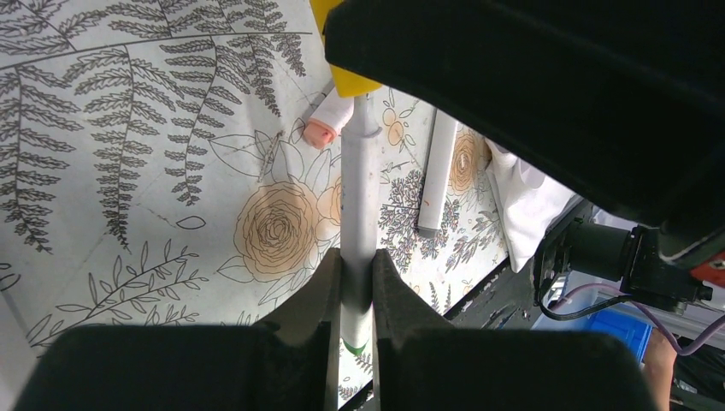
> From the camera, how far is the spot at pixel (666, 158)?
About 6.2cm.
> Estimate the distance that separates the spot at pixel (590, 251) and the spot at pixel (332, 329).
About 43.1cm.
> For my depth test, please say which of the spot at pixel (569, 173) and the spot at pixel (184, 142) is the farther object.
The spot at pixel (184, 142).
> how far is it the spot at pixel (242, 89) to the spot at pixel (569, 173)
About 10.4cm.
> Between the spot at pixel (332, 329) and the spot at pixel (590, 251), which is further from where the shot was taken?
The spot at pixel (590, 251).
> what depth is the spot at pixel (242, 89) at
About 12.6cm.
